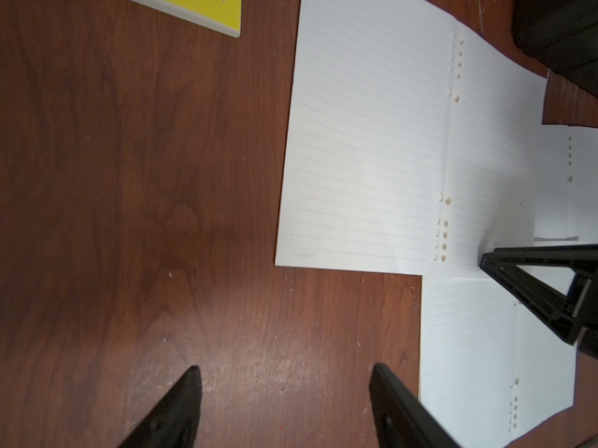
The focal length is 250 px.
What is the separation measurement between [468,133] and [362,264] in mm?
162

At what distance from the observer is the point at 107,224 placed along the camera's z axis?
0.399 ft

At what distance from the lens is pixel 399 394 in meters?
0.08

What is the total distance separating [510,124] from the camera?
10.63 inches

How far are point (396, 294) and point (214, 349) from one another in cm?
14.3

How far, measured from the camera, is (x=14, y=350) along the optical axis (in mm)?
107

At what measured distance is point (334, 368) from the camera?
0.18 meters

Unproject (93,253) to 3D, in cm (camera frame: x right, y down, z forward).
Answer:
(-10.1, 1.4, 11.9)

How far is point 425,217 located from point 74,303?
0.24 meters

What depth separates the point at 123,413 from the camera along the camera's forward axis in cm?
12.5

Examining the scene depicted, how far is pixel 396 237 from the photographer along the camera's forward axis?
20.4cm

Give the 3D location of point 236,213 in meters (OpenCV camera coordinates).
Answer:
(-0.038, -0.006, 0.149)

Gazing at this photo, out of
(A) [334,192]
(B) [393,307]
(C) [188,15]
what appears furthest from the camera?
(B) [393,307]

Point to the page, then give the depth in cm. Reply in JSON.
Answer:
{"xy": [364, 154], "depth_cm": 18.8}

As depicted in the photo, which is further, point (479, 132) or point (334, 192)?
point (479, 132)

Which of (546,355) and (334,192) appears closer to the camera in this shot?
(334,192)

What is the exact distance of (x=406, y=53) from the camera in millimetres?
204

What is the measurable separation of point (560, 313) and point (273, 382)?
0.22 metres
